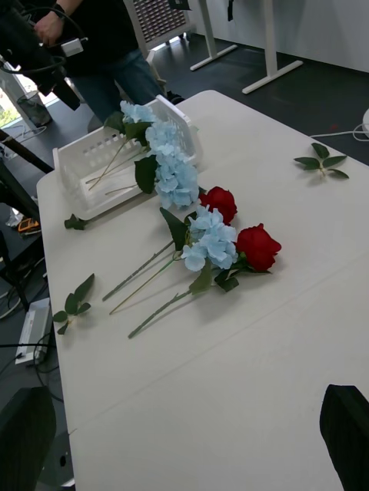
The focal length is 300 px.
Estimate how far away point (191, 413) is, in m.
0.425
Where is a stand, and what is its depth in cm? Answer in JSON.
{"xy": [270, 55], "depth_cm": 244.6}
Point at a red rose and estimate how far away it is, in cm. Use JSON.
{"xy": [257, 246], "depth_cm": 51.1}
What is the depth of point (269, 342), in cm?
45.4
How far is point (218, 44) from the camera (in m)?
3.538
